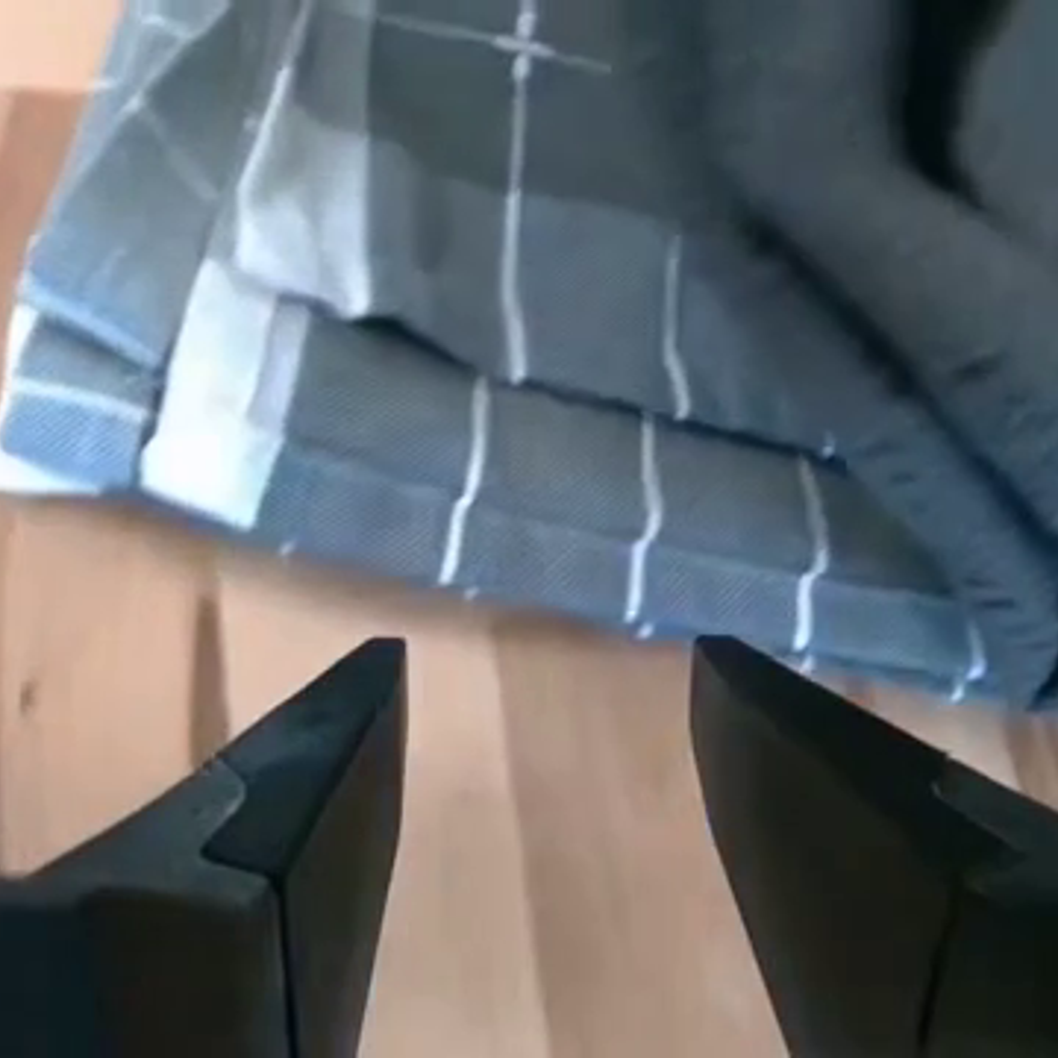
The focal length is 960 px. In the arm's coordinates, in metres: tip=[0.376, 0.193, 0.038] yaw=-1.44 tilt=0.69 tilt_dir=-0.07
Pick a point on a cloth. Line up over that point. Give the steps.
Cloth: pixel (774, 424)
Going straight down, the gripper lands at: (491, 737)
Error right in the image ~ 0.046 m
Error up in the image ~ 0.052 m
Image right, in the arm's axes = (cos(yaw), sin(yaw)) = (cos(-1.44), sin(-1.44)) = (0.130, -0.991)
Image up, in the arm's axes = (-sin(yaw), cos(yaw)) = (0.991, 0.130)
Move = error right * image right + error up * image up = 0.046 * (0.130, -0.991) + 0.052 * (0.991, 0.130) = (0.058, -0.039) m
Target = tip + move = (0.376, 0.193) + (0.058, -0.039) = (0.434, 0.154) m
Length of the move = sqrt(0.058**2 + (-0.039)**2) = 0.070 m
Lined up before the move (within 0.02 m)? 0.070 >= 0.02, so no
